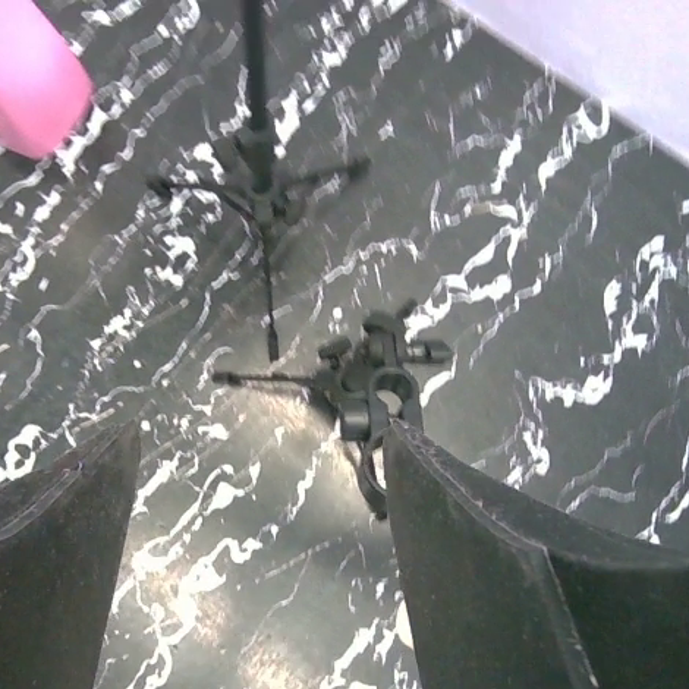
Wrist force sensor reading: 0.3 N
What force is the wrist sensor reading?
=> 0.3 N
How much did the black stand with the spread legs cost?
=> I can't tell what the stand cost from a photo.
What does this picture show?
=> Seen from above between two dark gripper fingers, a black clamp-like object lies on a dark floor with white marbled veins, near a black stand with spread legs, a pink object in one corner and a pale surface in another.
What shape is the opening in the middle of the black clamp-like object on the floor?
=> The opening is roughly round, like a ring.
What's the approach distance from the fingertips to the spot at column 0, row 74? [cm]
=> ~33.1 cm
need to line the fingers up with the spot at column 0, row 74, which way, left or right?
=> left
